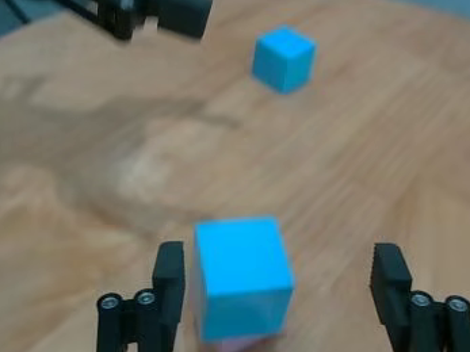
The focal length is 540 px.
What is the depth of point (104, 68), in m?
0.365
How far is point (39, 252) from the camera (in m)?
0.246
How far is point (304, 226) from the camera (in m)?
0.278
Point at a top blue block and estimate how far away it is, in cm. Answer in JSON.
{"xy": [243, 275], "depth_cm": 17.9}
